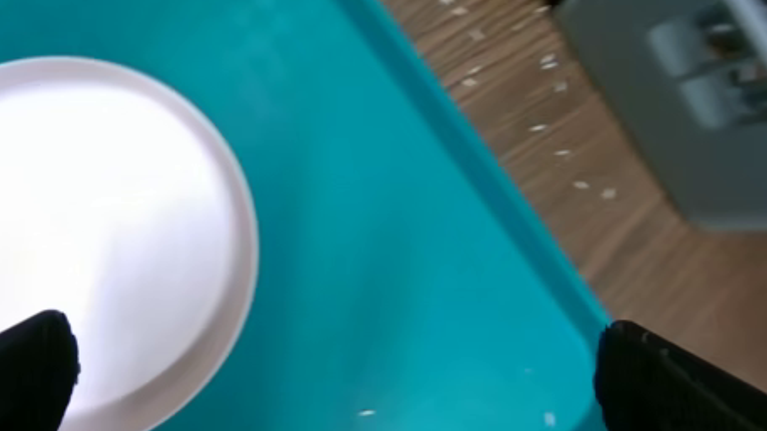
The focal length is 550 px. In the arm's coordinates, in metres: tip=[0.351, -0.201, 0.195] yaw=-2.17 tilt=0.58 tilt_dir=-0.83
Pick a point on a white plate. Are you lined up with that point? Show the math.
White plate: at (51, 196)
Where the gripper would land: (280, 249)
Error right in the picture ≈ -0.115 m
Error up in the picture ≈ 0.027 m
Picture right, in the arm's axes = (cos(yaw), sin(yaw)) = (cos(-2.17), sin(-2.17)) = (-0.564, -0.826)
Picture up, in the arm's axes = (-sin(yaw), cos(yaw)) = (0.826, -0.564)
Move = error right × picture right + error up × picture up = -0.115 × (-0.564, -0.826) + 0.027 × (0.826, -0.564) = (0.087, 0.080) m
Goal = tip + move = (0.351, -0.201) + (0.087, 0.080) = (0.438, -0.121) m
Distance to move = √(0.087² + 0.080²) = 0.118 m
Lined up (within 0.02 m)? 0.118 ≥ 0.02, so no
